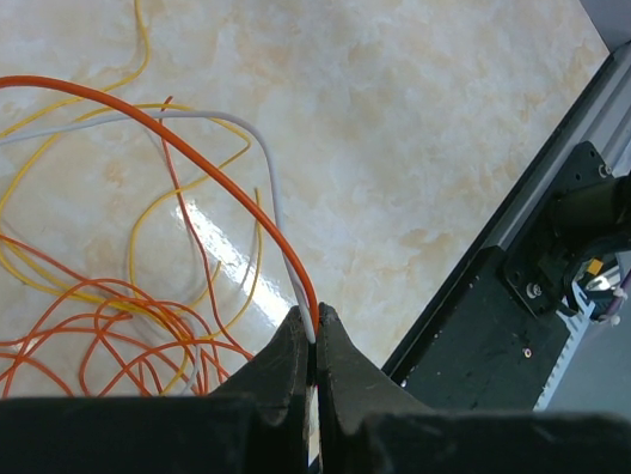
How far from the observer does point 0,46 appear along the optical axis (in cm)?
24.5

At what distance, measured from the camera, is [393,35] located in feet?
1.252

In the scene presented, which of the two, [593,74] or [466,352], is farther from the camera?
[593,74]

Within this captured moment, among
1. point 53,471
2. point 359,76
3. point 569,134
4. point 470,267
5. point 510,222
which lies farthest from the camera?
point 569,134

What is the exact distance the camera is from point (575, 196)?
1.344 feet

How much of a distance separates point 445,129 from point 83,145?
0.275 meters

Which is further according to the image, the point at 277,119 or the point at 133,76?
the point at 277,119

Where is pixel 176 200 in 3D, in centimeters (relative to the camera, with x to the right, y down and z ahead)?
(-8.2, -2.1, 27.5)

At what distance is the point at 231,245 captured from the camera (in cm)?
28.6

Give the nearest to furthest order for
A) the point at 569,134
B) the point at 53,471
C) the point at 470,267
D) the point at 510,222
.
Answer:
the point at 53,471, the point at 470,267, the point at 510,222, the point at 569,134

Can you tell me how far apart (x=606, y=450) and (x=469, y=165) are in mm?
392

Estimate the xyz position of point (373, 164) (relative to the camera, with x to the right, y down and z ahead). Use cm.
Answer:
(4.3, -5.3, 35.0)

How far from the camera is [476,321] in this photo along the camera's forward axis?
1.211 feet

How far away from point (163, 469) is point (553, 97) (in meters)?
0.533

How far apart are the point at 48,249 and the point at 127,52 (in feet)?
0.406

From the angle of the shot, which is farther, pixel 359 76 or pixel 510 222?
pixel 510 222

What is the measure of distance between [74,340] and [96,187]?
8.3cm

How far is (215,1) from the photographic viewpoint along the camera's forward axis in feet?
1.016

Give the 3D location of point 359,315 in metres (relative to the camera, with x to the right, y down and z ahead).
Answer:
(0.030, 0.054, 0.322)

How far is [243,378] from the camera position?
8.8 cm

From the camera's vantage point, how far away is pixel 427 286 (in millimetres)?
355

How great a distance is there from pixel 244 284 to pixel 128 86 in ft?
0.439

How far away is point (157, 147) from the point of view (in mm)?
275
